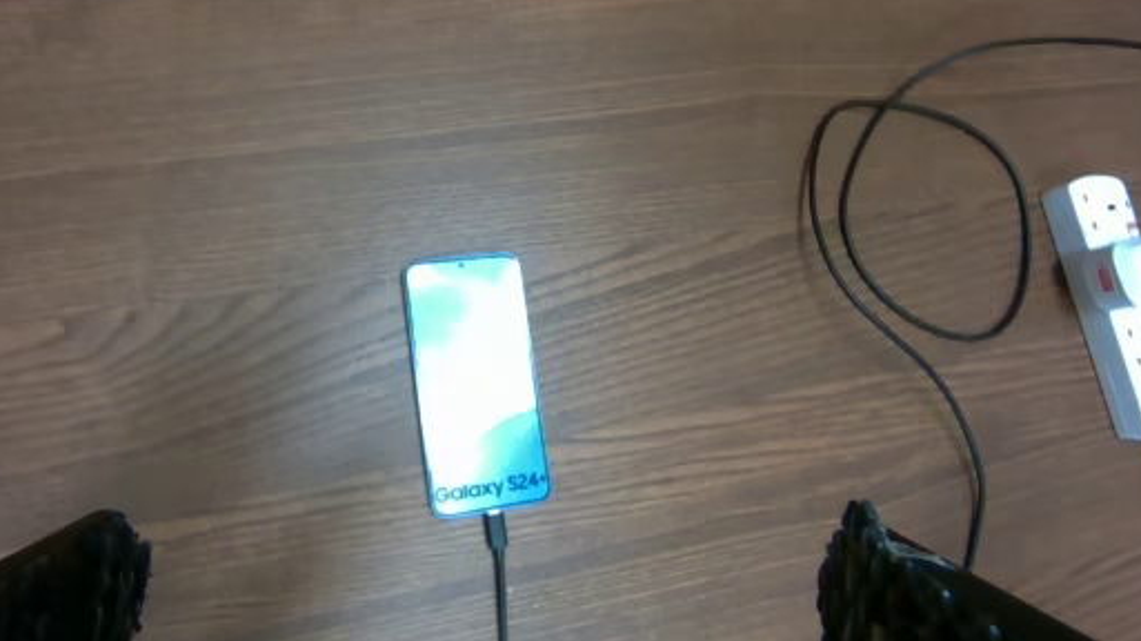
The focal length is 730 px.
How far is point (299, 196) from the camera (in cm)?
45.9
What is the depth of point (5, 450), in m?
0.400
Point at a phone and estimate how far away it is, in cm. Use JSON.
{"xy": [463, 292], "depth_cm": 46.2}
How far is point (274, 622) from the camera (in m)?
0.413
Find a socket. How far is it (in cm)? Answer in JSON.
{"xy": [1137, 350], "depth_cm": 54.8}
